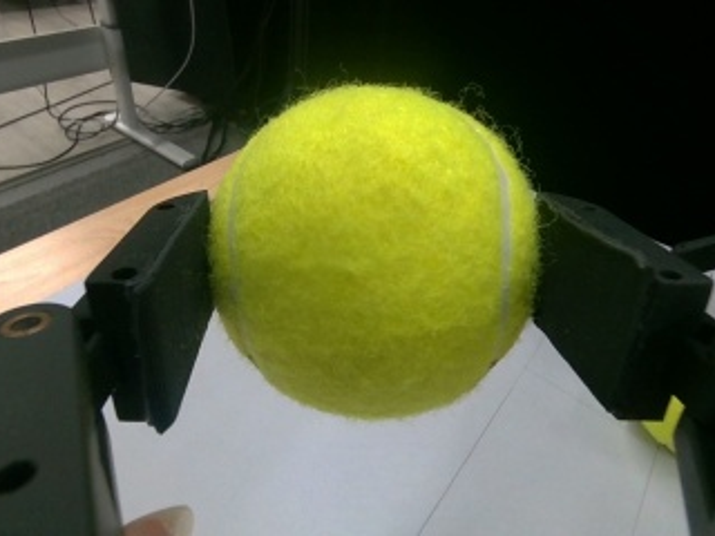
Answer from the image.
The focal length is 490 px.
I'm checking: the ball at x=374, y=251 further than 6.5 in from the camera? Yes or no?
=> no
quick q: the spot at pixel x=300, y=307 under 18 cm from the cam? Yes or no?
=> yes
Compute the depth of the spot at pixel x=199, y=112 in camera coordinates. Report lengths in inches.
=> about 81.7 in
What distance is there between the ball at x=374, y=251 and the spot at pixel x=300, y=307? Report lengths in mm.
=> about 16 mm
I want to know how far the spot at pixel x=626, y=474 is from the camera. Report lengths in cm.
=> about 29.9 cm
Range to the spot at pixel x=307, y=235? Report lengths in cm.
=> about 7.9 cm
